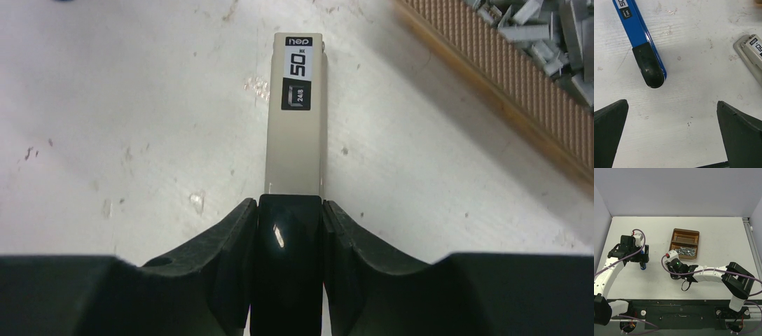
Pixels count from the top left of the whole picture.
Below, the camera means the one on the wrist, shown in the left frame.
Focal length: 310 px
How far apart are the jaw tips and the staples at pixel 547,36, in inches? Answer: 6.4 inches
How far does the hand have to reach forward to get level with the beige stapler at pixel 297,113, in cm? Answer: 3.1 centimetres
